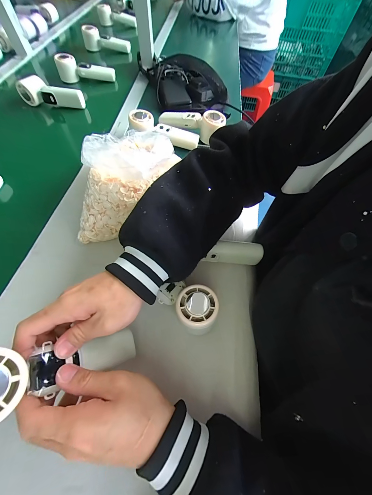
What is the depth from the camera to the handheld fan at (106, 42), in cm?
78.3
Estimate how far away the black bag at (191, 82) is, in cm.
61.0
